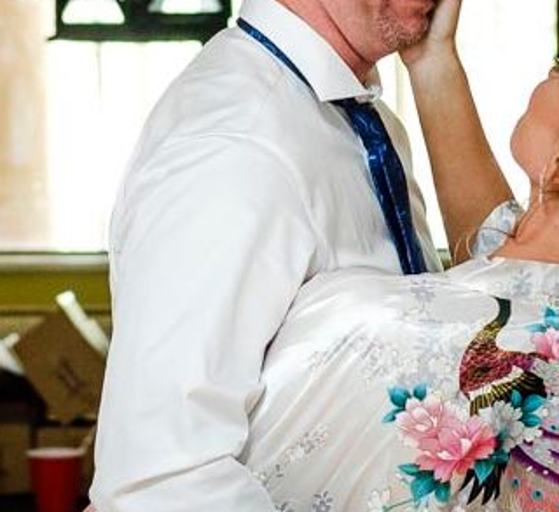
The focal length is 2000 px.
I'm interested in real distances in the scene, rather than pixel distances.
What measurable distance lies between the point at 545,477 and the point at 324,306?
223mm

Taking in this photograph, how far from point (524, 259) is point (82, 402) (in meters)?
2.11

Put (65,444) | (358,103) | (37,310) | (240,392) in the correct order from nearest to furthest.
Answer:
(240,392) < (358,103) < (65,444) < (37,310)

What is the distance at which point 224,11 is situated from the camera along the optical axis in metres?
3.13

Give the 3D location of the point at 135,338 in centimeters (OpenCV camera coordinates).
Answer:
(-11, 6, 158)

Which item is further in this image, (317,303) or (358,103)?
(358,103)

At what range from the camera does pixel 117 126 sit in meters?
5.75

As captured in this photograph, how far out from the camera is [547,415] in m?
1.60

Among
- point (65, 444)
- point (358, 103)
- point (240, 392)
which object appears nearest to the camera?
point (240, 392)

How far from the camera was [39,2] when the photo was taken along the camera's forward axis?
5678mm

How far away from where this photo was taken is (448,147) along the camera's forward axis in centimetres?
208

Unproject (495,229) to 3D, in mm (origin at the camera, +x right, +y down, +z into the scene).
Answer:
(198, -24, 1833)

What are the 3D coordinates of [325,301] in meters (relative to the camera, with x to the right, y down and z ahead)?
(0.04, 0.04, 1.62)

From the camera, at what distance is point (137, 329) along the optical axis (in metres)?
1.58

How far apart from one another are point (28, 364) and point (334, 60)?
6.38ft

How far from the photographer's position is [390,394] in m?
1.58

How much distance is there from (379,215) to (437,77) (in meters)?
0.25

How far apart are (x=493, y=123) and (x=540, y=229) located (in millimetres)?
3960

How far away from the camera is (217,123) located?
1.70 meters

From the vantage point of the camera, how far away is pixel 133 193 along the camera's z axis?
1.66 meters

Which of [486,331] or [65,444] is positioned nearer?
[486,331]

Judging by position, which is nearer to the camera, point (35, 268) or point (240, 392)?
point (240, 392)

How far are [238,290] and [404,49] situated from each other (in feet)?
1.65
